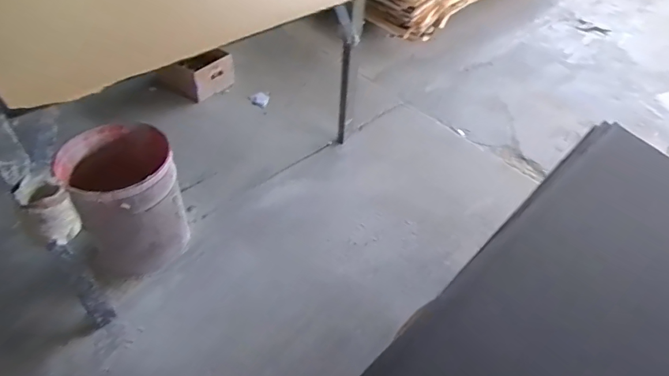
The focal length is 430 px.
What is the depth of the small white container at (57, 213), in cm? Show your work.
Opposite edges: (38, 186), (66, 243)
Physical size ≈ 14.3 cm
Size in the image = √((66 - 38)² + (243 - 186)²) = 64 px
Distance = focal length × physical size / size in the image = 430 × 14.3 / 64 = 96.1 cm
